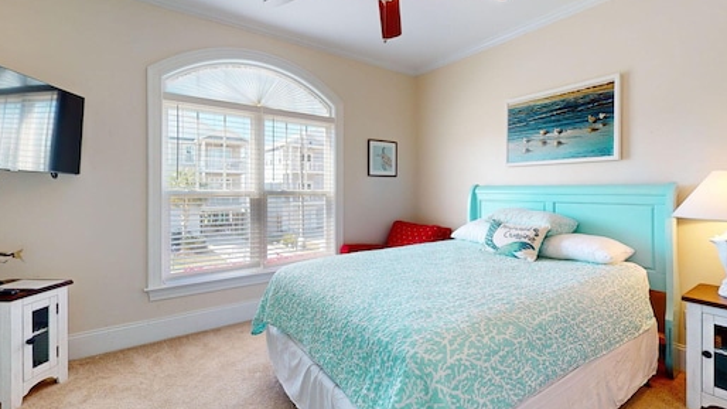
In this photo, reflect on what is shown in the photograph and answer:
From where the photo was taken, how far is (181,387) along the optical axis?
2269 mm

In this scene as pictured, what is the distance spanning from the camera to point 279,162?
3.54m

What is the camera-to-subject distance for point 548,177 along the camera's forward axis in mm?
3013

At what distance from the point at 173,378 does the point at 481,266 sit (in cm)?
209

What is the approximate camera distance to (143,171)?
2852mm

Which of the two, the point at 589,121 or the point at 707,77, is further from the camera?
the point at 589,121

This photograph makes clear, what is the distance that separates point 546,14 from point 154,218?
3677 millimetres

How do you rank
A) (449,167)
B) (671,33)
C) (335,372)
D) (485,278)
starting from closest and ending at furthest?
(335,372) < (485,278) < (671,33) < (449,167)

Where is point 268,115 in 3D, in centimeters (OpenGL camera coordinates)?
(-92, 87, -342)

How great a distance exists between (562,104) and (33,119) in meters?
3.74

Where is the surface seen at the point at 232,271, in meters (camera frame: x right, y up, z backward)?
(-1.21, -0.61, -3.36)

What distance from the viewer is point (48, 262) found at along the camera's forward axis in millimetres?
2552

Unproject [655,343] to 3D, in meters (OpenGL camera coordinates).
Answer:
(1.82, -0.86, -2.14)

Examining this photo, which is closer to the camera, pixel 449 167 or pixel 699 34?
pixel 699 34

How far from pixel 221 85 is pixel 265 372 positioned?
242 centimetres

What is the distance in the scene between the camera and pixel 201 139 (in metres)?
3.11

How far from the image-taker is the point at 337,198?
12.5 feet

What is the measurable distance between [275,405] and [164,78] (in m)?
2.59

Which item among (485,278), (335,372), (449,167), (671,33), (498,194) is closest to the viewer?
(335,372)

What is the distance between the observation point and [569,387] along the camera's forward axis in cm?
156

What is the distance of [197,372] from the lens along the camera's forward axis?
2.45 metres

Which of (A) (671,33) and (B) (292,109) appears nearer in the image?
(A) (671,33)

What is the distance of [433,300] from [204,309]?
2406 mm
